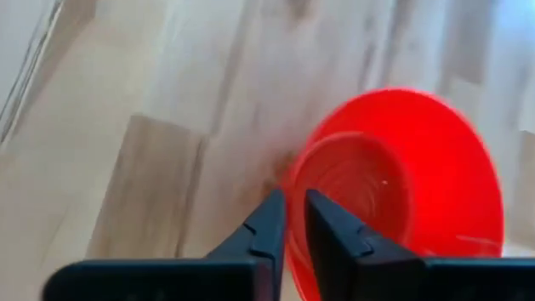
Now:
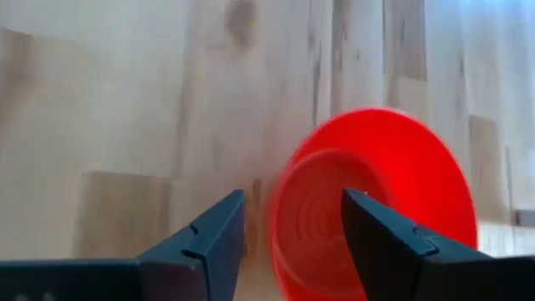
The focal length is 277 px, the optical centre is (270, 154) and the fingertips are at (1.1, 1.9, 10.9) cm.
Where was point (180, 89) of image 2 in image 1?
[231, 47]
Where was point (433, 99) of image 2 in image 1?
[485, 105]
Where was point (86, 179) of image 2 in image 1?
[129, 122]
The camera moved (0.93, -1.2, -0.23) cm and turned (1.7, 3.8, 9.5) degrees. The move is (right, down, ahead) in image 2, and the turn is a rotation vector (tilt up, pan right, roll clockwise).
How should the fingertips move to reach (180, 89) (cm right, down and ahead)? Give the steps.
Same point in image 1: (231, 47)
Lens distortion: small
Corrected for the turn = (231, 47) rotated by (-1.7, -3.8, -9.5) degrees = (196, 64)
Parallax in y = 64 - 89 = -25 px
Pixels from centre = 64 - 154 = -90 px
Depth = (focal length · move down - pixels from centre · move ahead) / parallax = (277 · (-1.2) - (-90) · (-0.23)) / (-25) = (-332.4 - 20.7) / (-25) = -353.1 / (-25) = 14.1 cm
Right of the camera = (x - centre x) · depth / focal length = (180 - 270) · 14.1 / 277 = -4.6 cm
Down from the camera = (y - centre y) · depth / focal length = (89 - 154) · 14.1 / 277 = -3.3 cm
From the fingertips = (right, down, depth) - fingertips = (-4.6, -3.3, 14.1) - (1.1, 1.9, 10.9) = (-5.7, -5.2, 3.2) cm
If I closed now, would that point be between the fingertips? no
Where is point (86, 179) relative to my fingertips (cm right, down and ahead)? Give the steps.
Same point in image 1: (129, 122)
Lens distortion: small
Corrected for the turn = (129, 122) rotated by (-1.7, -3.8, -9.5) degrees = (103, 155)
Parallax in y = 155 - 179 = -24 px
Pixels from centre = 155 - 154 = 1 px
Depth = (focal length · move down - pixels from centre · move ahead) / parallax = (277 · (-1.2) - 1 · (-0.23)) / (-24) = (-332.4 - (-0.23)) / (-24) = -332.17 / (-24) = 13.8 cm
Right of the camera = (x - centre x) · depth / focal length = (86 - 270) · 13.8 / 277 = -9.2 cm
Down from the camera = (y - centre y) · depth / focal length = (179 - 154) · 13.8 / 277 = 1.2 cm
From the fingertips = (right, down, depth) - fingertips = (-9.2, 1.2, 13.8) - (1.1, 1.9, 10.9) = (-10.3, -0.7, 2.9) cm
If I closed now, would that point be between the fingertips? no
